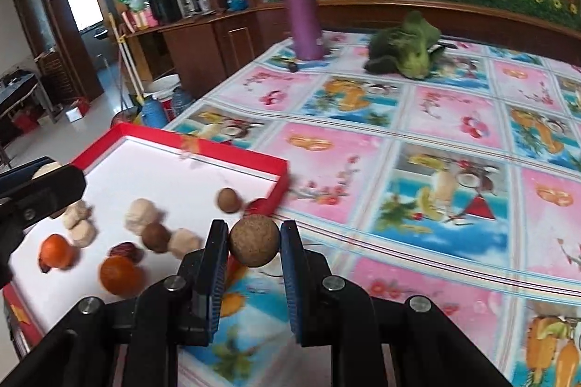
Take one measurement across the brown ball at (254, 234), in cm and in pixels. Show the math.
Actual span ≈ 2.2 cm
Edges: (254, 214), (254, 267)
Span in pixels = 267 − 214 = 53 px
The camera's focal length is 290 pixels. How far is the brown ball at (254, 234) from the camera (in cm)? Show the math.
Depth = focal length × actual span / span in pixels = 290 × 2.2 / 53 = 12.0 cm
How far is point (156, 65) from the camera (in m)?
2.08
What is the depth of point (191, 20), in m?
1.47
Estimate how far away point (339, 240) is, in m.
0.21
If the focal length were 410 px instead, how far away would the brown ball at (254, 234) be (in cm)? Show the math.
Depth = focal length × actual span / span in pixels = 410 × 2.2 / 53 = 17.0 cm
